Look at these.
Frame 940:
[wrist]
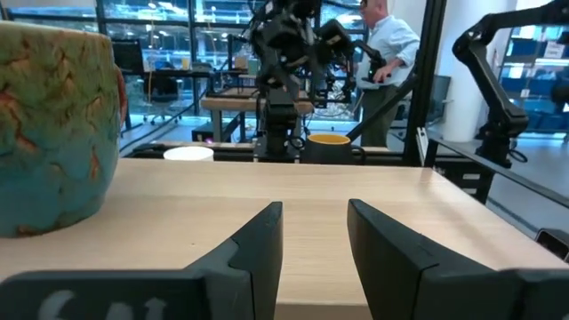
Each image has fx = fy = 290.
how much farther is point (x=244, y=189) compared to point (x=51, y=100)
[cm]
Approx. 10.7 cm
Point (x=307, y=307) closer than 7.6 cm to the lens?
Nope
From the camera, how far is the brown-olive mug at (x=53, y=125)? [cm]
Approx. 15.0 cm
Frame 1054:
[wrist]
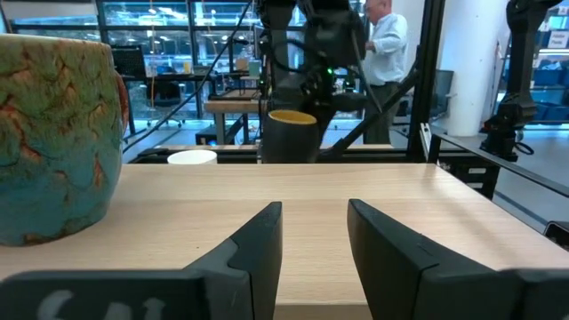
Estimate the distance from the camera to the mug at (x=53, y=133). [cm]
Approx. 15.0 cm
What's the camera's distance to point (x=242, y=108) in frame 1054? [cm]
Approx. 203.9 cm
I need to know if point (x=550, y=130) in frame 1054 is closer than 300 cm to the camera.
Nope
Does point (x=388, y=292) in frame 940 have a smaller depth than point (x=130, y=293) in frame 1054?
Nope
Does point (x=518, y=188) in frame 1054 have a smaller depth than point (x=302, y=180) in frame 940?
Nope
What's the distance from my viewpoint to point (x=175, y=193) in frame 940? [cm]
Approx. 23.9 cm
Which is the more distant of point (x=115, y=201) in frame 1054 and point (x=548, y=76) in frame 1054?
Point (x=548, y=76) in frame 1054
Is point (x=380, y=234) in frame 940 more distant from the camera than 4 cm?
Yep
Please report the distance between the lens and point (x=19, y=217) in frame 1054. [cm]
Approx. 15.6 cm
